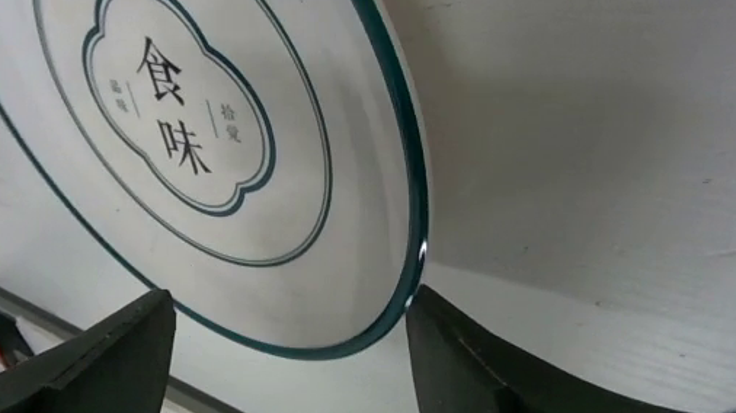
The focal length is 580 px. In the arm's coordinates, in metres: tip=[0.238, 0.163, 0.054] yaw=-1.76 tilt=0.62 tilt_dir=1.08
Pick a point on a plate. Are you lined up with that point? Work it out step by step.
Plate: pixel (179, 41)
Going straight down, the gripper lands at: (345, 239)
Error right in the picture ~ -0.053 m
Error up in the picture ~ 0.049 m
Picture right, in the arm's axes = (cos(yaw), sin(yaw)) = (cos(-1.76), sin(-1.76)) = (-0.188, -0.982)
Picture up, in the arm's axes = (-sin(yaw), cos(yaw)) = (0.982, -0.188)
Move = error right * picture right + error up * picture up = -0.053 * (-0.188, -0.982) + 0.049 * (0.982, -0.188) = (0.058, 0.043) m
Target = tip + move = (0.238, 0.163) + (0.058, 0.043) = (0.296, 0.206) m
Length of the move = sqrt(0.058**2 + 0.043**2) = 0.072 m
Lined up (within 0.02 m)? 0.072 >= 0.02, so no
